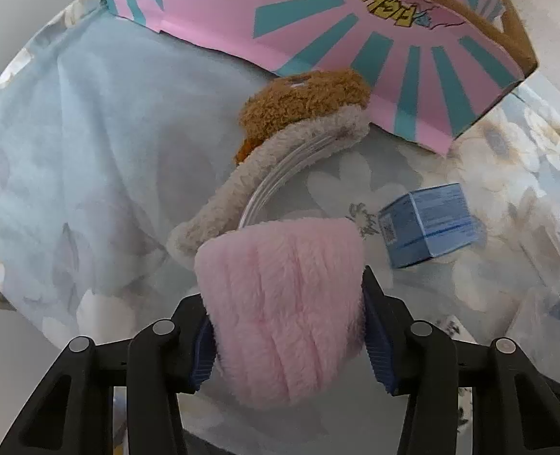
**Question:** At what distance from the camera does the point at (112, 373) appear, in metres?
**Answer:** 0.065 m

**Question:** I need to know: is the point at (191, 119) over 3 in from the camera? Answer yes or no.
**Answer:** yes

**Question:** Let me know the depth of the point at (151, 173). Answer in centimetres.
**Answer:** 15.9 cm

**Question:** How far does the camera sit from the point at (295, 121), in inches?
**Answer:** 5.8 in

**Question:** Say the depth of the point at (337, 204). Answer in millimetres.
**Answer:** 168 mm

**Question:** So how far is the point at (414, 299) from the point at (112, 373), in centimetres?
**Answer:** 15.3 cm

